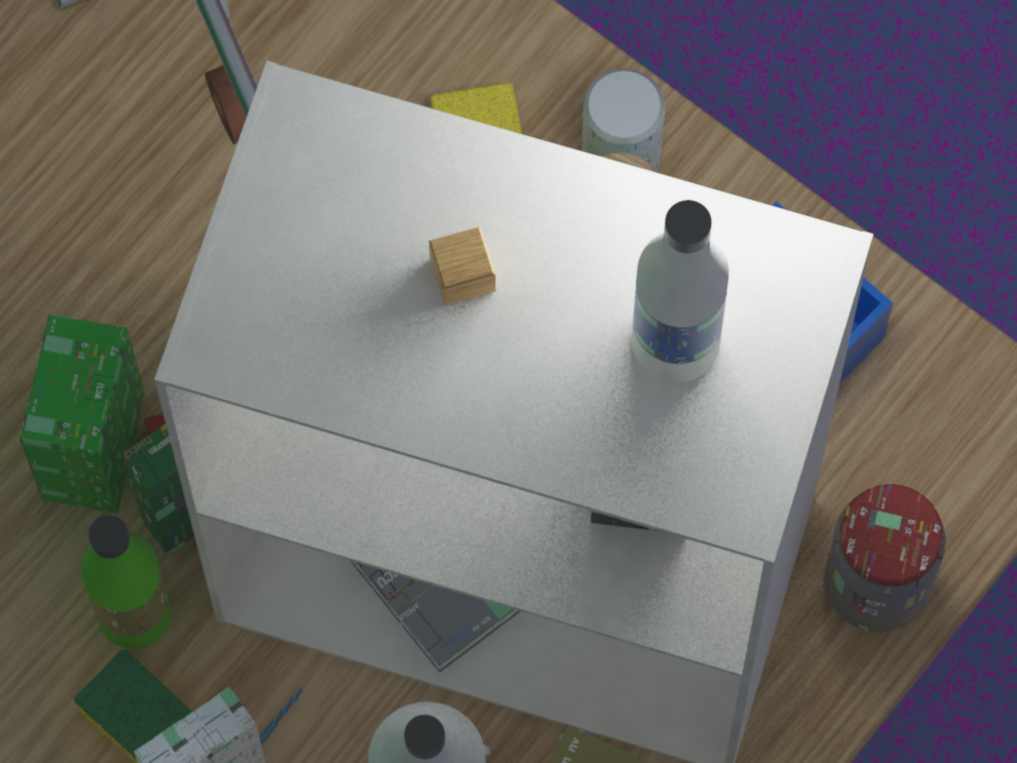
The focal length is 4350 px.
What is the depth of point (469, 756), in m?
3.23
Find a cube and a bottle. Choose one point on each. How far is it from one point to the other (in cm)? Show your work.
Cube: pixel (462, 265), depth ≈ 291.6 cm
Bottle: pixel (680, 297), depth ≈ 278.2 cm
Gap across the image ≈ 14.3 cm
Depth gap = 291.6 - 278.2 = 13.4 cm
Total distance = √(gap across the image² + depth gap²) = √(14.3² + 13.4²) = 19.6 cm
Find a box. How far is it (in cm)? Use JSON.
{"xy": [82, 413], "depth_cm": 340.3}
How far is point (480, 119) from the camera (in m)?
3.63
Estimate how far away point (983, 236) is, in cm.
441.1
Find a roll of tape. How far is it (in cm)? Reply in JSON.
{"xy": [225, 103], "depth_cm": 325.7}
